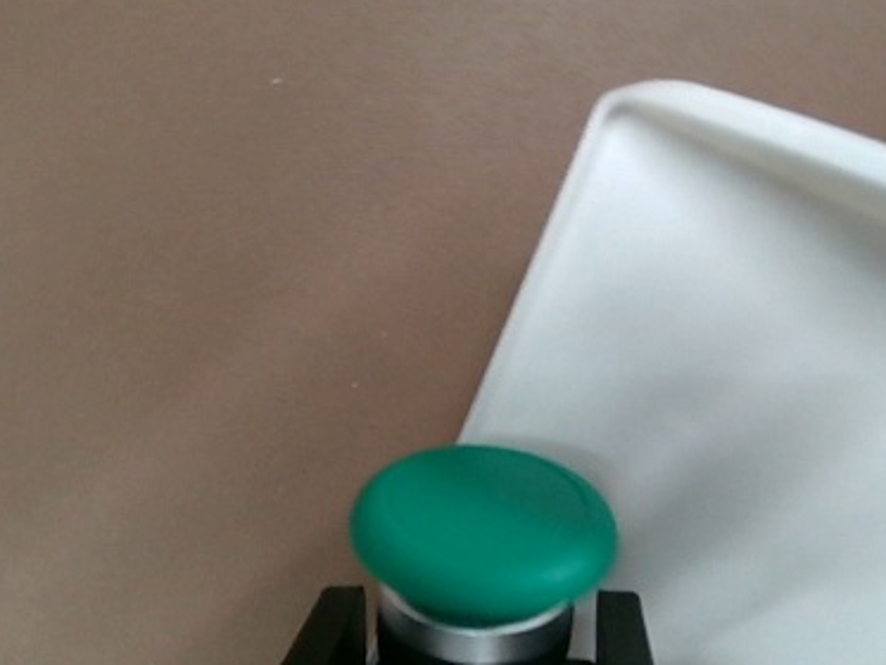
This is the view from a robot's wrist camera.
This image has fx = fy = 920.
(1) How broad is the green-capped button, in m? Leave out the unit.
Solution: 0.037
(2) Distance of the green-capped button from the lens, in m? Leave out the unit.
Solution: 0.126
